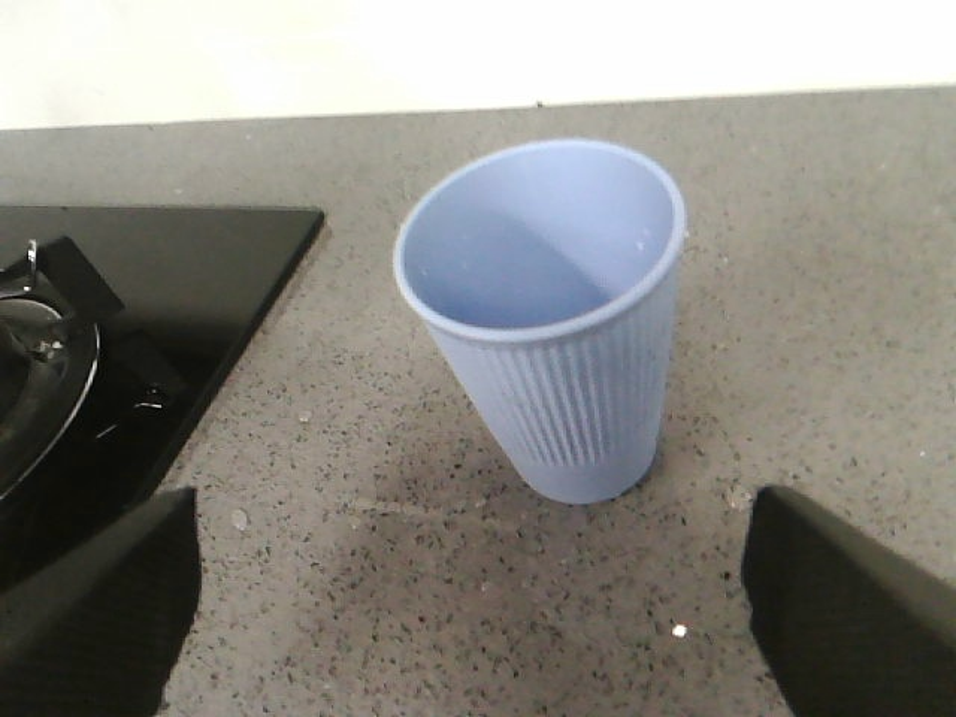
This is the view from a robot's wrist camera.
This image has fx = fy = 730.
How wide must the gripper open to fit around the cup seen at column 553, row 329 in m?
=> 0.077
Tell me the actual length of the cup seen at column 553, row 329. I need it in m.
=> 0.108
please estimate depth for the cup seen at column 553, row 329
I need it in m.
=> 0.179
